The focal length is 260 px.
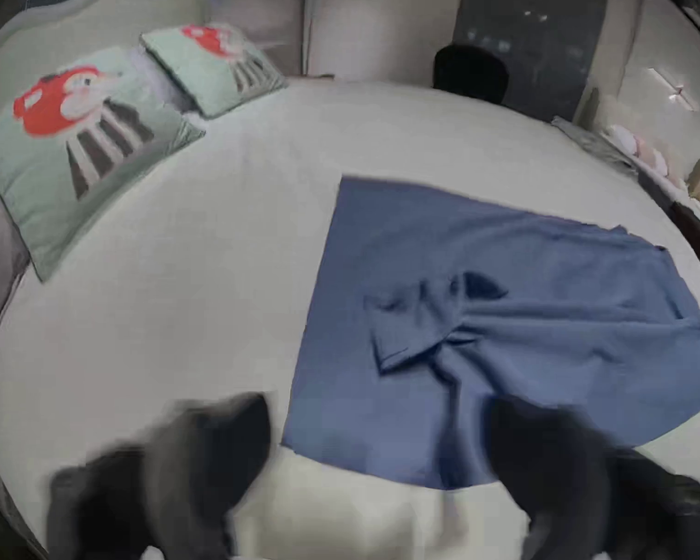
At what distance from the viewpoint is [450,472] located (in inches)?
4.57

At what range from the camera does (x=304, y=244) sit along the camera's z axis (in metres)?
0.233

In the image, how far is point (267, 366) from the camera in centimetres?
16.2

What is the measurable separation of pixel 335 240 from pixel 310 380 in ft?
0.414

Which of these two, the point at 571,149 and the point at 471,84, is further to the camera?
the point at 471,84

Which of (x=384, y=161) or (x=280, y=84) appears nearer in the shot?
(x=384, y=161)

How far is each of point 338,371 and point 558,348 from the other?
17.3cm

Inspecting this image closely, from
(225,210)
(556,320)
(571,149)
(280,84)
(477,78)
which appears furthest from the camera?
(477,78)

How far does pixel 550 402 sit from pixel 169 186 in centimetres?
49.5

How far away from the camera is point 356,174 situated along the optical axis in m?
0.316

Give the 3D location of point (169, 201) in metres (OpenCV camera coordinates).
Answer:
(-0.241, -0.102, 0.288)

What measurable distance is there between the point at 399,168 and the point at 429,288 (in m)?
0.209

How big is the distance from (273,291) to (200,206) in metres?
0.171

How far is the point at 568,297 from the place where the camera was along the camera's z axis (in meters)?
0.192

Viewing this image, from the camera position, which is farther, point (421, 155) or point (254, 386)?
point (421, 155)

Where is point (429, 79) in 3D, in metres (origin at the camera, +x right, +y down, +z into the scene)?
(0.666, -1.840, 1.864)

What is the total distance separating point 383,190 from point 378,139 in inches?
6.88

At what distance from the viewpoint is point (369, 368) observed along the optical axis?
161 millimetres

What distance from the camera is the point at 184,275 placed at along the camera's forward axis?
210mm

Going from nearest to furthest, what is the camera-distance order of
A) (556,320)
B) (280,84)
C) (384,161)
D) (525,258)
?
(556,320)
(525,258)
(384,161)
(280,84)

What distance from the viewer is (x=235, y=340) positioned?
17.3cm

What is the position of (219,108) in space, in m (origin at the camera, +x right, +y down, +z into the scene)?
(-0.354, -0.441, 0.541)

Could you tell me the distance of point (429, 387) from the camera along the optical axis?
0.496 ft
